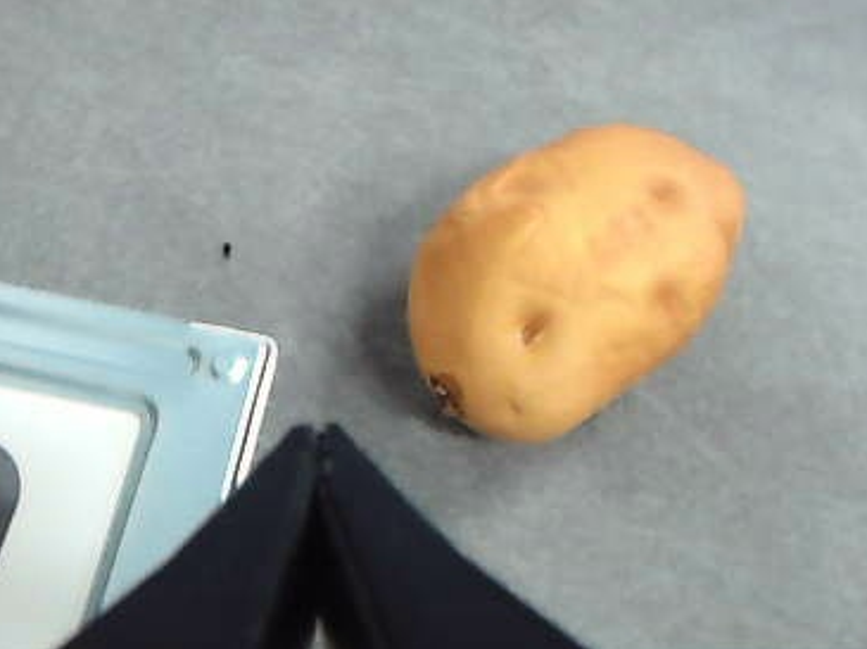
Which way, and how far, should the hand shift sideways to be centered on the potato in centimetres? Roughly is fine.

Right: 6 cm.

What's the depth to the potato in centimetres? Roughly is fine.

About 24 cm.

